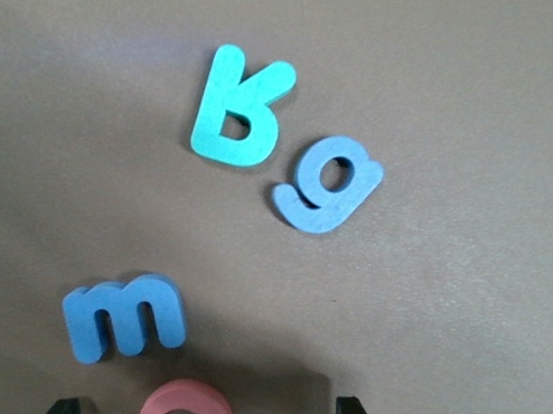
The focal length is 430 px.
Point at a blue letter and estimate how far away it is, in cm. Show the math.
Location: (233, 97)
Edges: (225, 162), (253, 75)
Span in pixels = sqrt((253 - 225)**2 + (162 - 75)**2) = 91 px
Real span ~ 2.8 cm
Depth = focal length * real span / span in pixels = 430 * 2.8 / 91 = 13.2 cm
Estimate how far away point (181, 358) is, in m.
0.149
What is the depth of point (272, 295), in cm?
14.8
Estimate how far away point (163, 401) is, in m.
0.142
